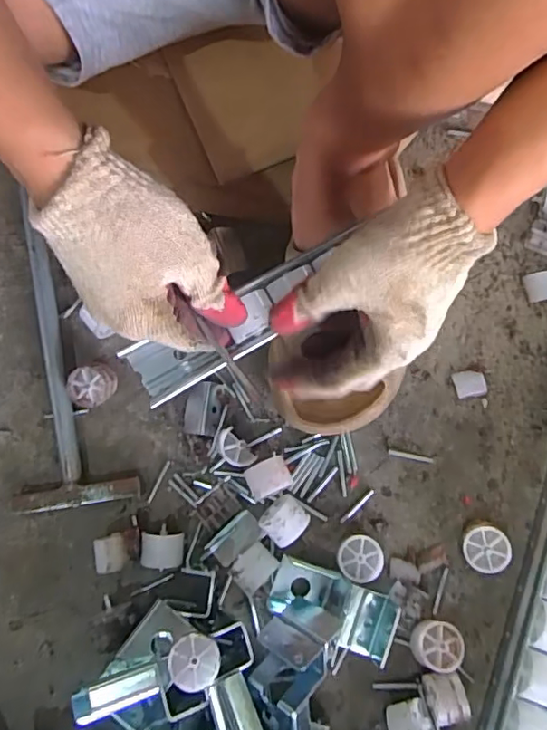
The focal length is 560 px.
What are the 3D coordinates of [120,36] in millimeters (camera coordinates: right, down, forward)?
(-120, -257, 441)

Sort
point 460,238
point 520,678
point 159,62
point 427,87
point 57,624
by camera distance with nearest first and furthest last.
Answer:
1. point 427,87
2. point 460,238
3. point 520,678
4. point 57,624
5. point 159,62

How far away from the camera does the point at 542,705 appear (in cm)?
40.3

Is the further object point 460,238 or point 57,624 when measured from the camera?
point 57,624

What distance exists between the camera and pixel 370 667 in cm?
44.4

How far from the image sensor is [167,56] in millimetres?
507

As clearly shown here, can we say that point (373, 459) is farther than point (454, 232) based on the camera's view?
Yes

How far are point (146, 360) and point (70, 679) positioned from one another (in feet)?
0.875

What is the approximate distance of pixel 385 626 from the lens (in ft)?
1.360

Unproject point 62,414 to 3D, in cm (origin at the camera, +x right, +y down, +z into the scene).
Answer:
(-17.5, 4.1, 46.5)

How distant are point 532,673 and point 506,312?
283 mm

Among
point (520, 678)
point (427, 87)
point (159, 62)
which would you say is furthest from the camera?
point (159, 62)

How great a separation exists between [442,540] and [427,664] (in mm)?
94

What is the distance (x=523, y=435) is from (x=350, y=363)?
219 mm

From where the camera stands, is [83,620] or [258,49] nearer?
[83,620]

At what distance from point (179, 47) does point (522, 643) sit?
56.9 centimetres

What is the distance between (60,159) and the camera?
10.69 inches

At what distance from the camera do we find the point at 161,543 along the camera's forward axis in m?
0.448

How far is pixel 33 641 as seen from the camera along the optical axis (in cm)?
45.2

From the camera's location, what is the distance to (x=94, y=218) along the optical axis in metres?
0.285

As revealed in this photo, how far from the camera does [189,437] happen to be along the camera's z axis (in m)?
0.473

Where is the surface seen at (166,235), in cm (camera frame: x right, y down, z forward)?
(-5.7, -6.9, 29.9)

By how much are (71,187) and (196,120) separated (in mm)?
268
